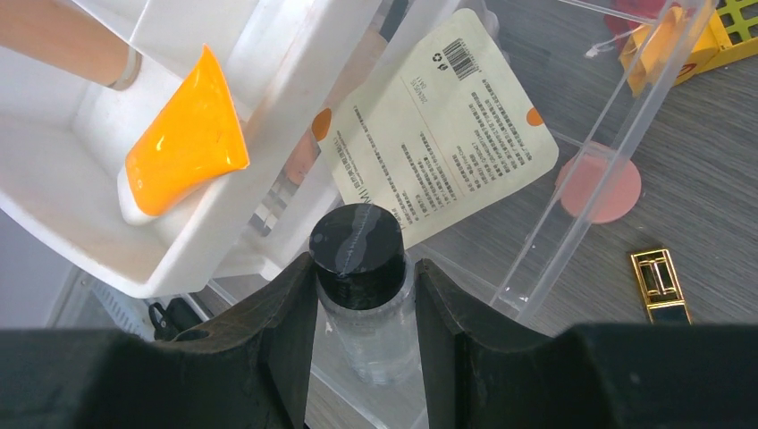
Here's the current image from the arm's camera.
[request] If someone meant to list the orange tube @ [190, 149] and the black cap @ [356, 236] from right to left but mistakenly went left to right, which would they name first, the orange tube or the black cap @ [356, 236]? Answer in JSON.
[reply] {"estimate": "the orange tube"}
[request] A hand sweeping in sideways from the right side of the frame would come level with which one first, the orange tube or the black cap @ [356, 236]? Answer in JSON.
[reply] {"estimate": "the black cap"}
